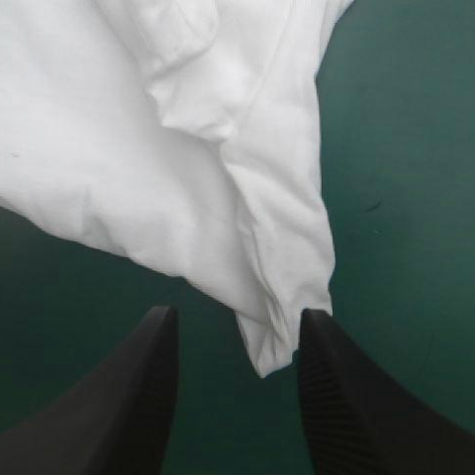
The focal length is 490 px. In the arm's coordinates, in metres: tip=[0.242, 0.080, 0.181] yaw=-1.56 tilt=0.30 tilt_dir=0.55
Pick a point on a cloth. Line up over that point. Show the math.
Cloth: at (146, 128)
Where the gripper would land: (263, 277)
Gap right in the picture ≈ -0.053 m
Gap up in the picture ≈ 0.059 m
Picture right, in the arm's axes = (cos(yaw), sin(yaw)) = (cos(-1.56), sin(-1.56)) = (0.011, -1.000)
Picture up, in the arm's axes = (-sin(yaw), cos(yaw)) = (1.000, 0.011)
Move = gap right × picture right + gap up × picture up = -0.053 × (0.011, -1.000) + 0.059 × (1.000, 0.011) = (0.058, 0.054) m
Target = tip + move = (0.242, 0.080) + (0.058, 0.054) = (0.300, 0.134) m
Distance to move = √(0.058² + 0.054²) = 0.079 m
Lined up before the move (within 0.02 m)? 0.079 ≥ 0.02, so no
